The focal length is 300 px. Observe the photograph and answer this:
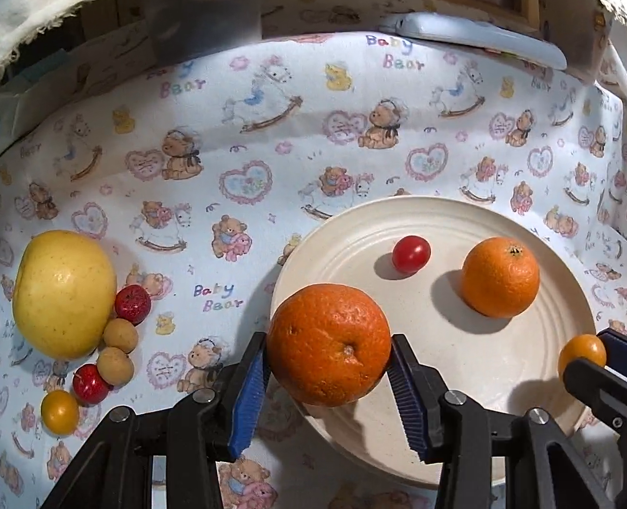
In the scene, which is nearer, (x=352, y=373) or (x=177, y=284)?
(x=352, y=373)

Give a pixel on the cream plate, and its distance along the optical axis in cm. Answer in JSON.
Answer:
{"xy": [496, 366], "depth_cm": 13.1}

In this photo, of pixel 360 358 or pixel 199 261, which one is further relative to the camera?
pixel 199 261

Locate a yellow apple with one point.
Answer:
(64,294)

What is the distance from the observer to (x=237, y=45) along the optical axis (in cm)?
14.3

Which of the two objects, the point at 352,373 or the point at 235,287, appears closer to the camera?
the point at 352,373

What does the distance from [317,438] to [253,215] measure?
0.495 ft

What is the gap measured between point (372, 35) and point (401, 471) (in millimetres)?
223

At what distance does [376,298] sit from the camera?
0.172m

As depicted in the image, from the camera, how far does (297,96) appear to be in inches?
6.08

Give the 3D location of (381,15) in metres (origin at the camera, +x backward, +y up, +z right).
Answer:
(-0.202, 0.223, 0.059)

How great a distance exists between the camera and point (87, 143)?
0.462 ft

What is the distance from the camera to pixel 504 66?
0.148 m

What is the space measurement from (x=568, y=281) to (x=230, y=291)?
23.2 cm

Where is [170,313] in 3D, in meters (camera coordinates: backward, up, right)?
(-0.184, -0.040, -0.099)

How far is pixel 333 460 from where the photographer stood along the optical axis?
4.42 inches

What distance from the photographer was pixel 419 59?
0.481 ft

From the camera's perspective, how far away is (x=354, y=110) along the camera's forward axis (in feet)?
0.546

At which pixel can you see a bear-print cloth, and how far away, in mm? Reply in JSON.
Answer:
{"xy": [280, 145], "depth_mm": 177}

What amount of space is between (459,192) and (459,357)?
144 millimetres
